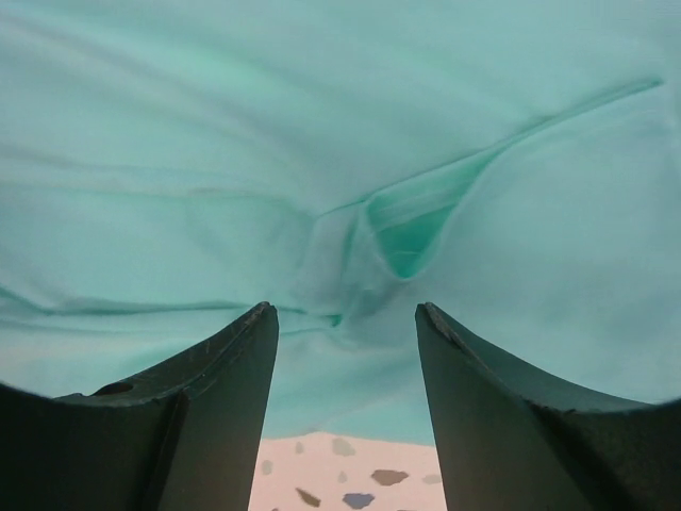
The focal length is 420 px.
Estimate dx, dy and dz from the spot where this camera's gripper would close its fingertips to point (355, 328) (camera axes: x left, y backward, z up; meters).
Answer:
(-0.005, -0.071, -0.017)

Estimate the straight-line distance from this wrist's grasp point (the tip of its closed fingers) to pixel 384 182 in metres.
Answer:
0.076

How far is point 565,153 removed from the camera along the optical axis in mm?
185

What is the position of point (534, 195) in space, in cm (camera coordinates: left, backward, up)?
(-8.6, -19.2, 3.1)

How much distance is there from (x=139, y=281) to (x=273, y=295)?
2.97 inches

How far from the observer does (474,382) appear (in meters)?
0.085

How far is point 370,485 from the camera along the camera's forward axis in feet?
0.812

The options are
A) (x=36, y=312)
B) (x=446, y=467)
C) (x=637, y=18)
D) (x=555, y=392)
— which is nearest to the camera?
(x=555, y=392)

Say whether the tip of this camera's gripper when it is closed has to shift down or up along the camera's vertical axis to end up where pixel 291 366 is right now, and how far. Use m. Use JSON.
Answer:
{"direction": "down", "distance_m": 0.040}

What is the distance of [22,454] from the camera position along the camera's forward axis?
40 mm

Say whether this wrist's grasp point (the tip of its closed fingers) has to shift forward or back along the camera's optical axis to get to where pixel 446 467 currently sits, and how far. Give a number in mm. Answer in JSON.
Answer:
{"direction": "back", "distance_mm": 40}

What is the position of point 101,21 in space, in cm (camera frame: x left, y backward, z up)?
(11.5, -19.2, 11.2)

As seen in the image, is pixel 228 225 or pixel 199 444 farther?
pixel 228 225

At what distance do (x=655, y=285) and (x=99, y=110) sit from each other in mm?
282

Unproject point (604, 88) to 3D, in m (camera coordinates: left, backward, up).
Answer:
(-0.109, -0.177, 0.074)

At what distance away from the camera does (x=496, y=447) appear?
0.072 m

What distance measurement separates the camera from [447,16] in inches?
6.93

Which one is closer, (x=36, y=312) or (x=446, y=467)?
(x=446, y=467)

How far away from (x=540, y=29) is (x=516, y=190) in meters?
0.067

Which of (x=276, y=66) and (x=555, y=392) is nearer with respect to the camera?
(x=555, y=392)

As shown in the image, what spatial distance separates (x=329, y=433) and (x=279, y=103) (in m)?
0.180

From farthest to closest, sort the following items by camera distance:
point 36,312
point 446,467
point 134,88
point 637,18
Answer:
point 36,312
point 134,88
point 637,18
point 446,467

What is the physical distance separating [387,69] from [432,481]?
0.730 feet

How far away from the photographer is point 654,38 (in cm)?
17.0

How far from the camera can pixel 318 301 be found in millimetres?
219

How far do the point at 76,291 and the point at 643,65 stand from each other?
30.0 cm

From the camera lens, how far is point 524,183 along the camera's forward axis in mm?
191
